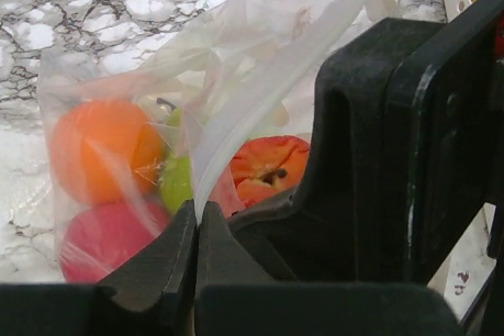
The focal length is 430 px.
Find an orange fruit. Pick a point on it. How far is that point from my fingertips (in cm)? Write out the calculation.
Where the fingertips would meet: pixel (201, 210), depth ~ 14.9 cm
Orange fruit: pixel (105, 149), depth ~ 26.4 cm
Ahead = object depth - fingertip depth = 26.4 - 14.9 = 11.5 cm
Right of the fingertips ~ -6.4 cm
Down from the fingertips ~ -2.2 cm
Distance = sqrt(ahead**2 + right**2 + down**2) = sqrt(11.5**2 + (-6.4)**2 + (-2.2)**2) = 13.3 cm
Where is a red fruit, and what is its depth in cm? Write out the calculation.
Pixel: (105, 235)
Opposite edges: (60, 266), (153, 204)
Span in pixels = sqrt((153 - 60)**2 + (266 - 204)**2) = 112 px
Actual span ~ 6.8 cm
Depth = focal length * actual span / span in pixels = 430 * 6.8 / 112 = 26.1 cm
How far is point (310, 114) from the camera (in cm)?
35.5
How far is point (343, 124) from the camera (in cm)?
7.5
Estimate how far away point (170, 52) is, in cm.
34.3
